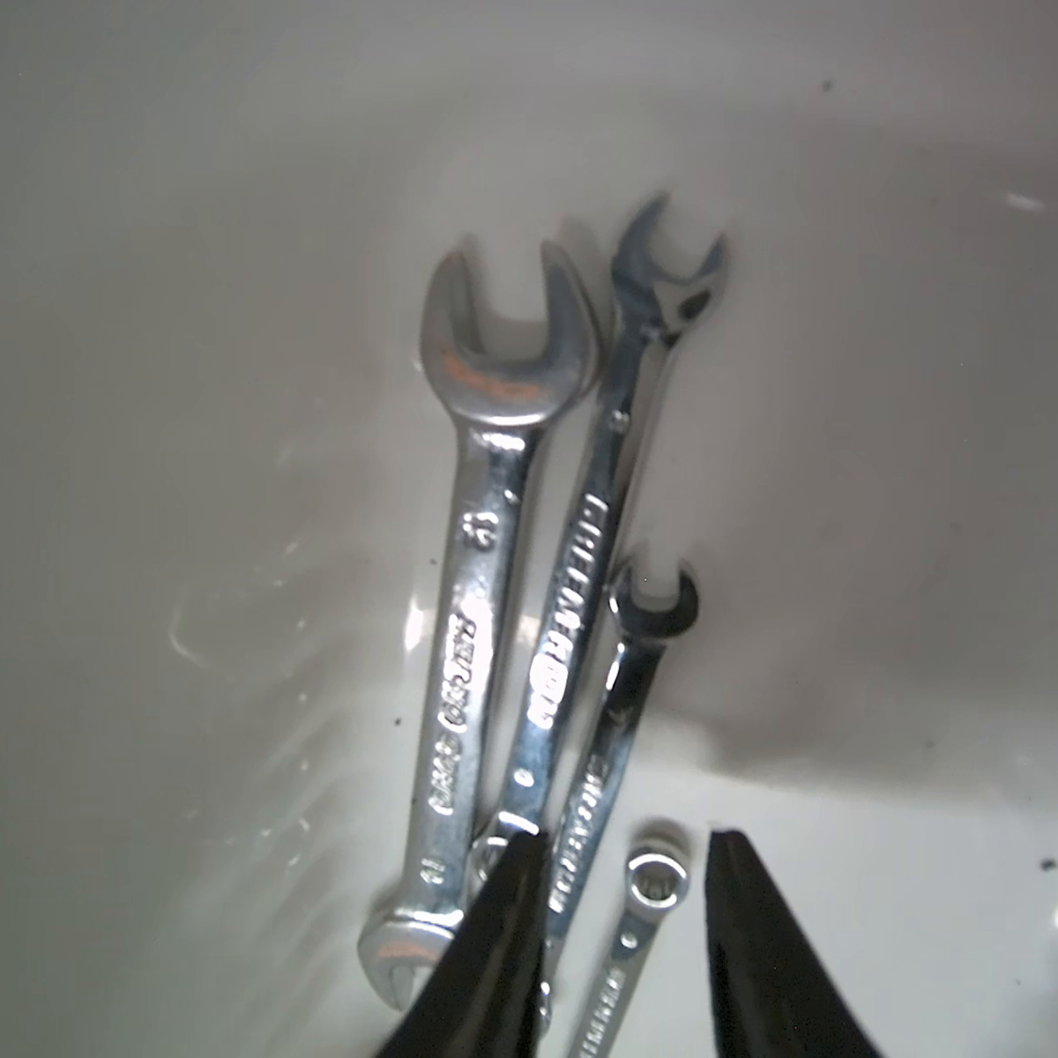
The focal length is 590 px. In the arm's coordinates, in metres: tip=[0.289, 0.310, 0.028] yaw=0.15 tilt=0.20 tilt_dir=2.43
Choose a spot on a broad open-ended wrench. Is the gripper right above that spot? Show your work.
Broad open-ended wrench: at (473, 587)
Going straight down, the gripper lands at: (628, 781)
Offset right in the image ≈ -0.027 m
Offset up in the image ≈ 0.036 m
Image right, in the arm's axes = (cos(yaw), sin(yaw)) = (cos(0.15), sin(0.15)) = (0.989, 0.149)
Image up, in the arm's axes = (-sin(yaw), cos(yaw)) = (-0.149, 0.989)
Move = offset right × image right + offset up × image up = -0.027 × (0.989, 0.149) + 0.036 × (-0.149, 0.989) = (-0.032, 0.032) m
Goal = tip + move = (0.289, 0.310) + (-0.032, 0.032) = (0.257, 0.342) m
Length of the move = √((-0.032)² + 0.032²) = 0.045 m
Lined up (within 0.02 m)? 0.045 ≥ 0.02, so no
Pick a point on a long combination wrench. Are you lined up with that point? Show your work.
Long combination wrench: at (594, 512)
Going straight down, the gripper lands at: (628, 781)
Offset right in the image ≈ -0.006 m
Offset up in the image ≈ 0.049 m
Image right, in the arm's axes = (cos(yaw), sin(yaw)) = (cos(0.15), sin(0.15)) = (0.989, 0.149)
Image up, in the arm's axes = (-sin(yaw), cos(yaw)) = (-0.149, 0.989)
Move = offset right × image right + offset up × image up = -0.006 × (0.989, 0.149) + 0.049 × (-0.149, 0.989) = (-0.013, 0.048) m
Goal = tip + move = (0.289, 0.310) + (-0.013, 0.048) = (0.276, 0.358) m
Length of the move = √((-0.013)² + 0.048²) = 0.050 m
Lined up (within 0.02 m)? 0.050 ≥ 0.02, so no
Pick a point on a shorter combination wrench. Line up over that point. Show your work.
Shorter combination wrench: at (629, 706)
Going straight down, the gripper lands at: (628, 781)
Offset right in the image ≈ 0.000 m
Offset up in the image ≈ 0.015 m
Image right, in the arm's axes = (cos(yaw), sin(yaw)) = (cos(0.15), sin(0.15)) = (0.989, 0.149)
Image up, in the arm's axes = (-sin(yaw), cos(yaw)) = (-0.149, 0.989)
Move = offset right × image right + offset up × image up = 0.000 × (0.989, 0.149) + 0.015 × (-0.149, 0.989) = (-0.002, 0.015) m
Goal = tip + move = (0.289, 0.310) + (-0.002, 0.015) = (0.287, 0.325) m
Length of the move = √((-0.002)² + 0.015²) = 0.015 m
Lined up to begin with (within 0.02 m)? 0.015 < 0.02, so yes
